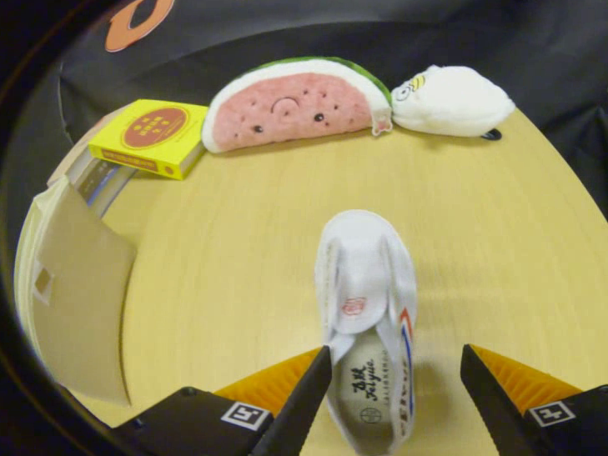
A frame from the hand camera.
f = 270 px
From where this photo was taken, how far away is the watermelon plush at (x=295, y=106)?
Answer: 0.357m.
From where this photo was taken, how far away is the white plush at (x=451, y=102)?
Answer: 0.310m.
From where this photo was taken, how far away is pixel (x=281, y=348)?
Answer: 0.224m.
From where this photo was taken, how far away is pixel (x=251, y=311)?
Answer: 0.254m.
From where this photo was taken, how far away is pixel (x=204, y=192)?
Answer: 0.387m.
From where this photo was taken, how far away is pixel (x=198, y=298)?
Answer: 0.275m.
